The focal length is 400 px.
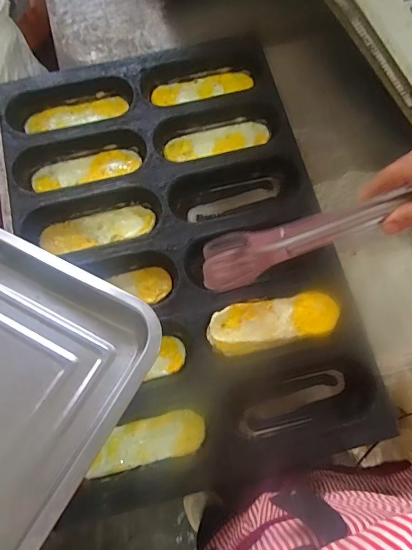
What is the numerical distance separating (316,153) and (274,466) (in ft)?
1.454

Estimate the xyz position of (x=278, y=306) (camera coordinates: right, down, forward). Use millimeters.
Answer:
(90, 40, 503)

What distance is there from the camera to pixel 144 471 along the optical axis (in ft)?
1.511

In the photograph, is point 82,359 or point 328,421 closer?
point 82,359

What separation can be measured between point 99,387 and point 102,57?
594 mm

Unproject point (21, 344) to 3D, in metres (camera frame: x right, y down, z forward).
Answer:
(-0.174, 0.066, 0.380)

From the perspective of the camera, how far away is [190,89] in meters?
0.637

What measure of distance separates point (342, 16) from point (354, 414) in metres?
0.582

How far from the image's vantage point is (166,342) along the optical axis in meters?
0.515

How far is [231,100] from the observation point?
621 mm

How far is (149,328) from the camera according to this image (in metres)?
0.348

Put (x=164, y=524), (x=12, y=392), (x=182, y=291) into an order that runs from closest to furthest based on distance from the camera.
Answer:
(x=12, y=392), (x=182, y=291), (x=164, y=524)

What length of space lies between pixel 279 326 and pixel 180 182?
24.1 cm

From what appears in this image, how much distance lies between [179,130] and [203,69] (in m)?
0.115

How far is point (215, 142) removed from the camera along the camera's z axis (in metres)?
0.605

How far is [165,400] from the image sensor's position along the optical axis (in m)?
0.500

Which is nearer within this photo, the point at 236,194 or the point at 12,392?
the point at 12,392

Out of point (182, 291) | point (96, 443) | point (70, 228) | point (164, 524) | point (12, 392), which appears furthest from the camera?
point (164, 524)

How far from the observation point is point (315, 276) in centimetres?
51.8

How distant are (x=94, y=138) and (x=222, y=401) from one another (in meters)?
0.410

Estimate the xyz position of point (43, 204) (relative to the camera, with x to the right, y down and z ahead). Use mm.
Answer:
(-216, -93, 539)

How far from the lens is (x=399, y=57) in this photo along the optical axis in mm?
569

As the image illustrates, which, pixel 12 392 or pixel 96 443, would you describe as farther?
pixel 12 392
